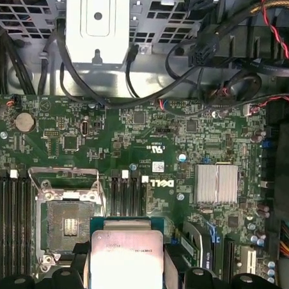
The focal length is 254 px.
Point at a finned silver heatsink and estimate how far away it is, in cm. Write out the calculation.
Location: (216, 183)
Edge pixels: (194, 183), (237, 183)
Size in pixels = 237 - 194 = 43 px
Physical size ~ 4.5 cm
Distance from the camera = focal length * physical size / size in pixels = 254 * 4.5 / 43 = 26.6 cm
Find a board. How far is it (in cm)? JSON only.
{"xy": [165, 136], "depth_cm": 28.2}
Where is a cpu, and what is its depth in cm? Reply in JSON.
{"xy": [127, 264], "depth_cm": 14.6}
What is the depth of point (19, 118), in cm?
27.0
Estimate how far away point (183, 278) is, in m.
0.107
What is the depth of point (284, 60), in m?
0.206
